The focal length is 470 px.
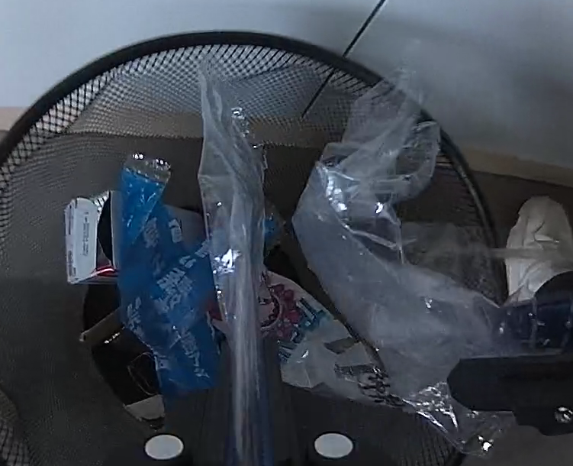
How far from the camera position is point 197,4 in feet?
0.803

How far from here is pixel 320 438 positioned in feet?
0.265

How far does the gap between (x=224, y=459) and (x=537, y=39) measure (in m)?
0.309

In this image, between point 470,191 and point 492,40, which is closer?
point 470,191

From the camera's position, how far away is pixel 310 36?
11.07 inches

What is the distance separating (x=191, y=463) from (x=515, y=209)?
58.0 cm

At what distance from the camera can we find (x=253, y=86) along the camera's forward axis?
0.244 metres

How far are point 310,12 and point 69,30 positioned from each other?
0.151 metres

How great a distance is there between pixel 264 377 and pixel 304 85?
0.178 metres

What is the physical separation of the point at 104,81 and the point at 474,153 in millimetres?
414

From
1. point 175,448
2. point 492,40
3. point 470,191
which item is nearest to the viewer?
point 175,448

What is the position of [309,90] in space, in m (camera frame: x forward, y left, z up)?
(0.246, -0.013, 0.076)

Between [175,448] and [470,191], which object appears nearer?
[175,448]

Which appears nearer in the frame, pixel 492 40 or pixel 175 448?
pixel 175 448

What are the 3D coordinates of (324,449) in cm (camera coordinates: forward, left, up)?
(7.7, -0.7, -3.8)

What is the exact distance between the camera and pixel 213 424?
0.285 feet

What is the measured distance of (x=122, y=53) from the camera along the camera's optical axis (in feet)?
0.655

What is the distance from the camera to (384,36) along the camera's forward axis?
0.278m

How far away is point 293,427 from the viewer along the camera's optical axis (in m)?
0.086

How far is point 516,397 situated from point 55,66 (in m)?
0.338

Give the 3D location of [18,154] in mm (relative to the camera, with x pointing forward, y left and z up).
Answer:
(189, 122, 36)

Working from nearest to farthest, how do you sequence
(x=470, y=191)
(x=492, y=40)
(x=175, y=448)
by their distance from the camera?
(x=175, y=448) < (x=470, y=191) < (x=492, y=40)

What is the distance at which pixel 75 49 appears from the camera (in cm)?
27.9
